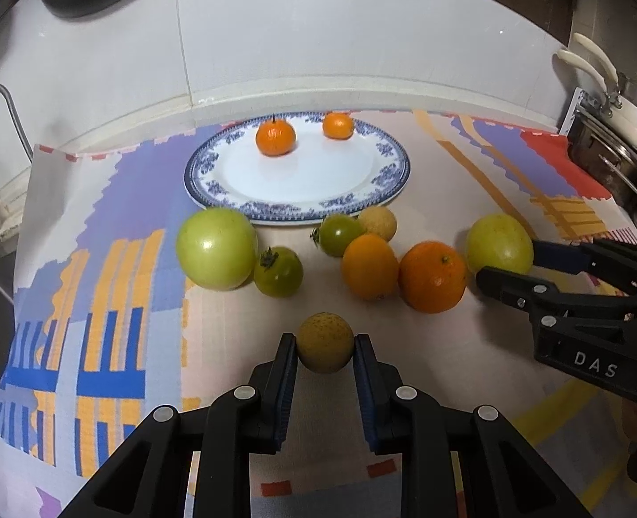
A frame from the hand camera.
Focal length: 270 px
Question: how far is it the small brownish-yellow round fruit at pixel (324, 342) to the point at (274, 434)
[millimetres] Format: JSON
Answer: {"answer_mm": 48}

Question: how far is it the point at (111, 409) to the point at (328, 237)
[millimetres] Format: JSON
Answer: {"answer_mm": 176}

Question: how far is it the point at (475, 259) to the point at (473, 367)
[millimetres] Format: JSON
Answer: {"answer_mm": 66}

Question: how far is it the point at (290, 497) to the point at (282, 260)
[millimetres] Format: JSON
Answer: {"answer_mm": 124}

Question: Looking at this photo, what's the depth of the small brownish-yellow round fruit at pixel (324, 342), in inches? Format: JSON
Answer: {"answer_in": 4.2}

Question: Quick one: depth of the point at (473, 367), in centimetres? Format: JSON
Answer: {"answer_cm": 13.1}

